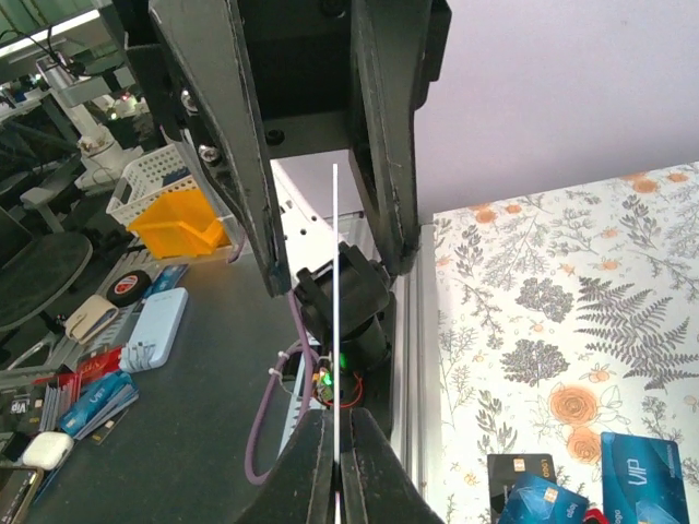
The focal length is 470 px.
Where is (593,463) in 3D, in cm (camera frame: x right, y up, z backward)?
(20.2, -16.7, -39.0)

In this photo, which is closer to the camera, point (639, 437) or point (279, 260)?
point (279, 260)

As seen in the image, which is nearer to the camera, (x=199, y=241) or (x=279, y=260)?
(x=279, y=260)

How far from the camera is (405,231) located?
111mm

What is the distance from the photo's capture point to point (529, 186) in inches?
28.43

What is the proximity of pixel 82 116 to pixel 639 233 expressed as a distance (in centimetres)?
123.9

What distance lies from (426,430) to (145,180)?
90.9 cm

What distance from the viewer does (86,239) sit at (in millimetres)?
1895

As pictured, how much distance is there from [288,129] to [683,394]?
426mm

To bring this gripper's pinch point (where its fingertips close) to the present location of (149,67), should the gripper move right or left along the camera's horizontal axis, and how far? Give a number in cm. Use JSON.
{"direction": "left", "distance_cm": 6.2}

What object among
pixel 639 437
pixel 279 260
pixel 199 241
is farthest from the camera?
pixel 199 241

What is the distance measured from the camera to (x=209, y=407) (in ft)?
1.827

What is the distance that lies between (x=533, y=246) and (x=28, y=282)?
74.66 inches

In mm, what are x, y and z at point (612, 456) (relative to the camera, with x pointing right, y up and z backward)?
(216, -161, -389)

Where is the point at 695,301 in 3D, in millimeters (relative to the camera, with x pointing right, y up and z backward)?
(345, -40, -475)

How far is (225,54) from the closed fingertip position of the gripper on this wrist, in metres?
0.090

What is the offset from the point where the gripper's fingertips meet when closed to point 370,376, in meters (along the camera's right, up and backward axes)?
(0.024, -0.091, -0.423)

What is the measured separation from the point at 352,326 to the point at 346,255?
67 mm

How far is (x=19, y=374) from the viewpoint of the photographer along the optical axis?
27.10 inches

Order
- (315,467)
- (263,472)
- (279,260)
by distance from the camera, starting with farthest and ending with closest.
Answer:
(263,472) > (279,260) > (315,467)

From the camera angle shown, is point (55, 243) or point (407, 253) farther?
point (55, 243)

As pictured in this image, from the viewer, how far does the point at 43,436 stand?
1.842 feet

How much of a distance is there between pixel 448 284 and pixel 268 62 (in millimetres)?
489

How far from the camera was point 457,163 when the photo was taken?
2.332ft

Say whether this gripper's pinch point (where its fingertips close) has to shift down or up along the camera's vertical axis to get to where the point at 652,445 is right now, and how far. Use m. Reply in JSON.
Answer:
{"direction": "down", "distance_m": 0.115}

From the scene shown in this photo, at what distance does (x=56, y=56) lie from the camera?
29.27 inches

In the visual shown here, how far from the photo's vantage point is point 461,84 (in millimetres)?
637
